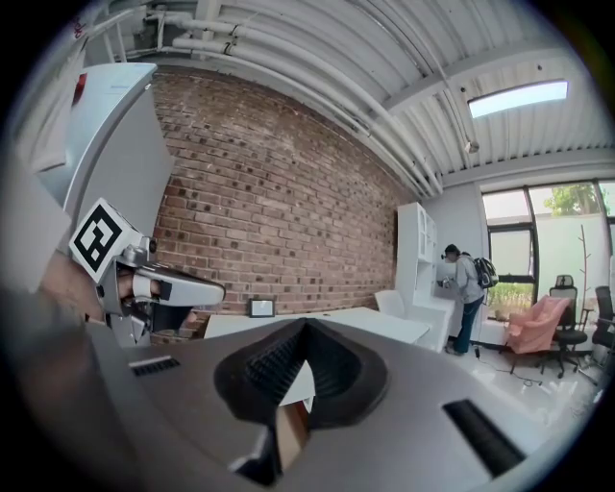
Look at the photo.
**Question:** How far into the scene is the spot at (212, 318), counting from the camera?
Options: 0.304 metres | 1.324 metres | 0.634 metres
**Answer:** 0.634 metres

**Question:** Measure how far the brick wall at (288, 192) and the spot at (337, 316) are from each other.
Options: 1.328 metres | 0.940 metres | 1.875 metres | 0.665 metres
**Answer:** 0.940 metres

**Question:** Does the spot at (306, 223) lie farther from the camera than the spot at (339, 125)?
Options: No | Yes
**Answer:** No

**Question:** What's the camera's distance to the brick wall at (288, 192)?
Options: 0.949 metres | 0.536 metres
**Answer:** 0.949 metres

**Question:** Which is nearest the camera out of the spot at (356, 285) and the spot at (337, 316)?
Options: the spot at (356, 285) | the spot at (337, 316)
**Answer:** the spot at (337, 316)

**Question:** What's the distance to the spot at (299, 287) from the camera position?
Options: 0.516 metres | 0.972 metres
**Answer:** 0.972 metres

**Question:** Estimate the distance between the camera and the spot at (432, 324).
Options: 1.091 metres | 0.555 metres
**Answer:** 1.091 metres

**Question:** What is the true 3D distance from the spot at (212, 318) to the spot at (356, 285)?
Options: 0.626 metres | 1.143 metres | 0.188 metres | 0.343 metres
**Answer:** 1.143 metres

